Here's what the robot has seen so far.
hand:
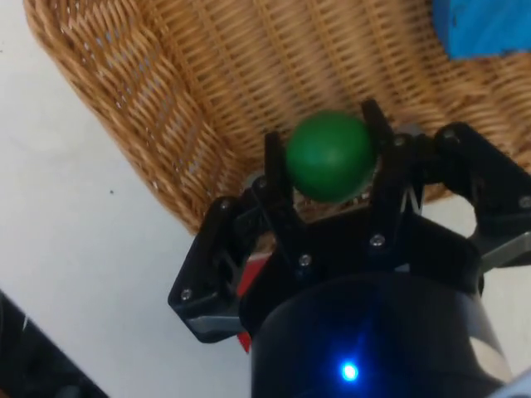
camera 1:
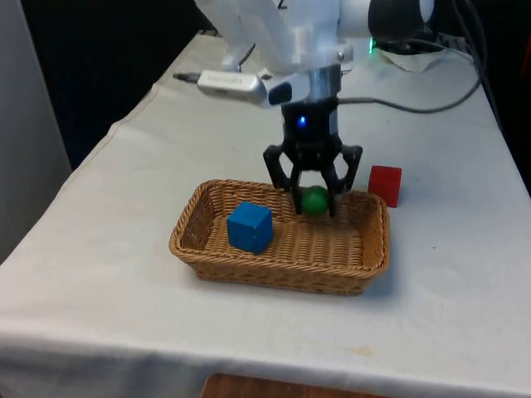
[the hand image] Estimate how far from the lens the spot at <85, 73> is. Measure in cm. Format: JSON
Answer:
{"estimate_cm": 25.0}
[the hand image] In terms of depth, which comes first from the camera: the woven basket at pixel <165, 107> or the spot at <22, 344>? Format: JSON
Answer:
{"estimate": "woven basket at pixel <165, 107>"}
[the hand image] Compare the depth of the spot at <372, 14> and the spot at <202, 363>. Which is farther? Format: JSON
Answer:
{"estimate": "spot at <202, 363>"}
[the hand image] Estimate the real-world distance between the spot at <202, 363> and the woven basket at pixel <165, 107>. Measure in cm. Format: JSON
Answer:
{"estimate_cm": 27.5}
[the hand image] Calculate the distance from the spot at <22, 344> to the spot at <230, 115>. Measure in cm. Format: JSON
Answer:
{"estimate_cm": 46.6}
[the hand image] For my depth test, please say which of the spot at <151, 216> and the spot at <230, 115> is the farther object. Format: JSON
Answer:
{"estimate": "spot at <151, 216>"}
